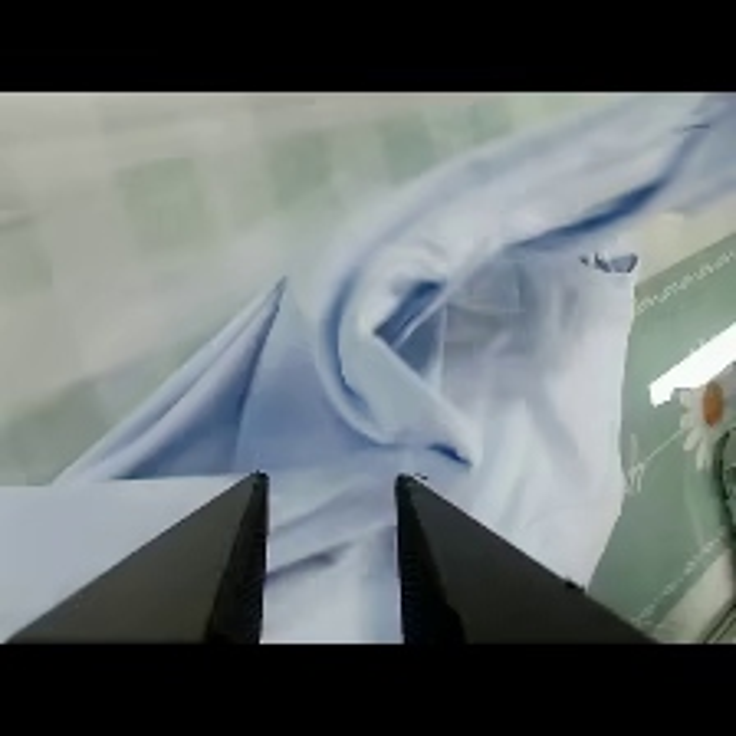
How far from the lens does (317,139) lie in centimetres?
38.5

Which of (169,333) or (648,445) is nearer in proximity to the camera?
(169,333)

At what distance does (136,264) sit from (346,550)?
0.177 m

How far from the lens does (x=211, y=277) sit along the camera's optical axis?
349 millimetres

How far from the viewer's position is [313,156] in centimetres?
38.4

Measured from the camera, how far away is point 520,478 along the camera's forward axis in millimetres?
489

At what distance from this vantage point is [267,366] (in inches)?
14.52

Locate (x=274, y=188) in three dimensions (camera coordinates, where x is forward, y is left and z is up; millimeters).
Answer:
(369, 32, 90)

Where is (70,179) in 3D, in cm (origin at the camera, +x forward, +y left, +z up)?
(30.8, 10.6, 7.9)

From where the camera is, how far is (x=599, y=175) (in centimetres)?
54.4

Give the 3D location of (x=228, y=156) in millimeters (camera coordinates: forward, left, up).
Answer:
(353, 51, 101)

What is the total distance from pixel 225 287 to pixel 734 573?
1.833ft

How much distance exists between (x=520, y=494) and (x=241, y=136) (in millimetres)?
273

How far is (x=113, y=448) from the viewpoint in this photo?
0.321 meters

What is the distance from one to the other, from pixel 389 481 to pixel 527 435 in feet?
0.388

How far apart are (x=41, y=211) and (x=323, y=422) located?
6.39 inches

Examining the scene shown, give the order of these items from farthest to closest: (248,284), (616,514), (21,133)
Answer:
(616,514)
(248,284)
(21,133)

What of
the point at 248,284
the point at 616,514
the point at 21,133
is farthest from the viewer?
the point at 616,514

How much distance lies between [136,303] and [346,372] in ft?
0.382

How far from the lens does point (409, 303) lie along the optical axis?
429 mm

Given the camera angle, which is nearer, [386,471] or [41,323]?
[41,323]

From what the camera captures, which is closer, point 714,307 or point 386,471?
point 386,471

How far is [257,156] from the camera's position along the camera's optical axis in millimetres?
363
